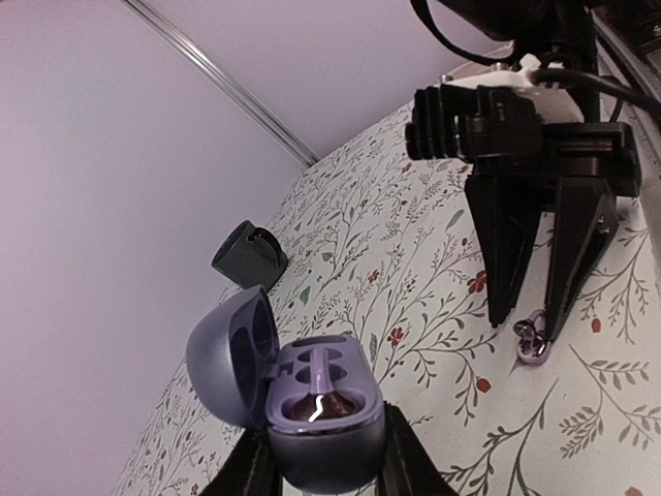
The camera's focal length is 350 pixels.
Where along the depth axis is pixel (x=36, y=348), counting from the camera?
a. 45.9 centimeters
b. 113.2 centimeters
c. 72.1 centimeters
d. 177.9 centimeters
a.
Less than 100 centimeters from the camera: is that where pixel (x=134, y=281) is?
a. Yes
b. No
a.
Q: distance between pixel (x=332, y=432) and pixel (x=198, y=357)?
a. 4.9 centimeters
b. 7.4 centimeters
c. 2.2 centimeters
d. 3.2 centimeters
d.
